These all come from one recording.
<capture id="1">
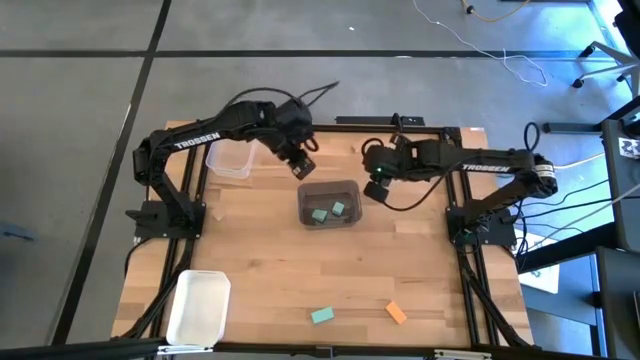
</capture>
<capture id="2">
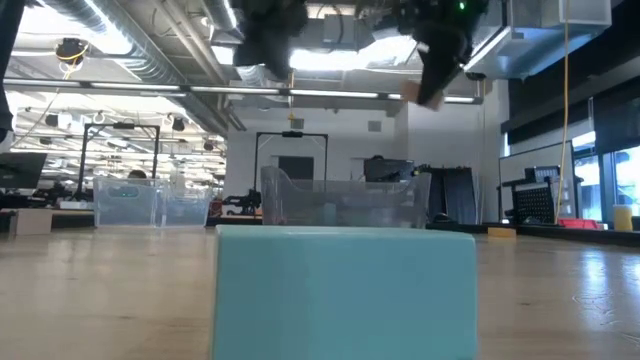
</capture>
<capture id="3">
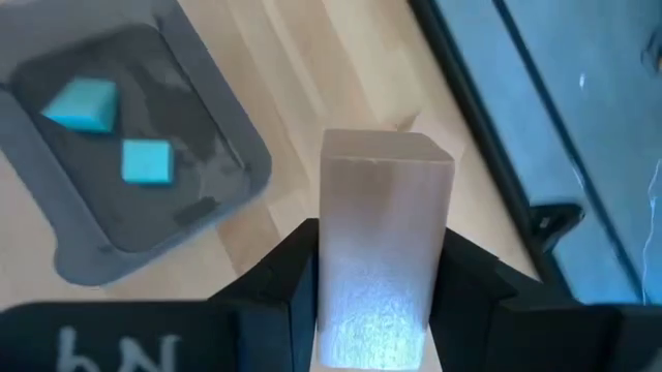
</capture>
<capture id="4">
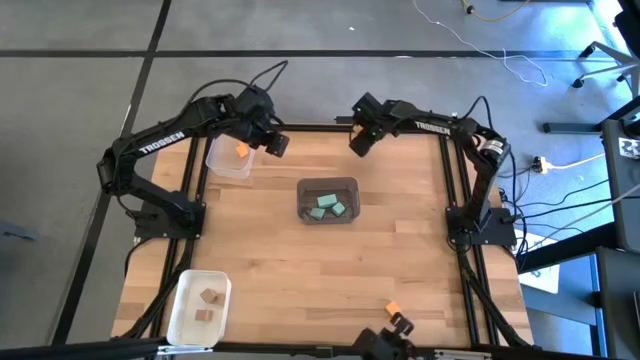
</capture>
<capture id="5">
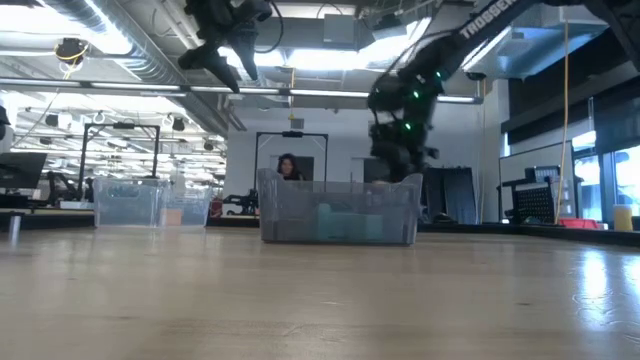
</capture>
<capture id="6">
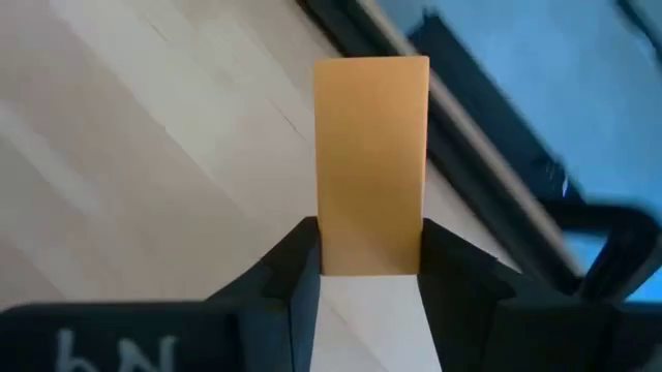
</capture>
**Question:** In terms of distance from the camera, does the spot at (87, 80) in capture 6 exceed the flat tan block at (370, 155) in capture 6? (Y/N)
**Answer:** Y

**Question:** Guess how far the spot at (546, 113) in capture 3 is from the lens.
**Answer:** 162.3 cm

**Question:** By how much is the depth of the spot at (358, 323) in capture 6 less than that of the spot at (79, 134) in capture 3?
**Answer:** 7.9 cm

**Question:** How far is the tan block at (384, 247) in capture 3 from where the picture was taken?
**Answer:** 7.8 cm

